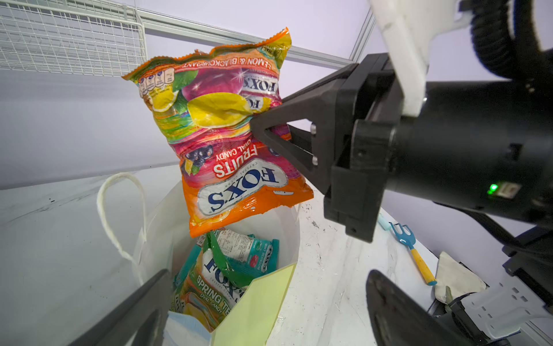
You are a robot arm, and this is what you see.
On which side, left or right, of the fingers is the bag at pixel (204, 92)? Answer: Left.
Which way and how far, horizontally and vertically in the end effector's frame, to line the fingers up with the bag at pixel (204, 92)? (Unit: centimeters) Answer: Left by 4.8 centimeters and up by 7.2 centimeters.
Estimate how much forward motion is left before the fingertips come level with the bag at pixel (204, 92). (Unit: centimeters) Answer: 8.6 centimeters.
